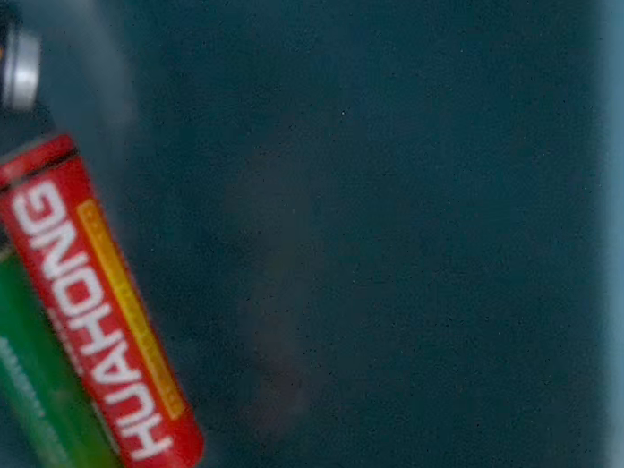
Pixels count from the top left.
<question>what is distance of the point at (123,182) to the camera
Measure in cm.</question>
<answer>8.7 cm</answer>
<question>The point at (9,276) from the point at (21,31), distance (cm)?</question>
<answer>3.0 cm</answer>
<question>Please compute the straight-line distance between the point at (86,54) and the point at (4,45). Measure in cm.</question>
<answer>1.4 cm</answer>
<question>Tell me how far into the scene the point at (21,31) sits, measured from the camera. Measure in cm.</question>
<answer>7.5 cm</answer>
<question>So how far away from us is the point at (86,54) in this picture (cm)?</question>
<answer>8.4 cm</answer>
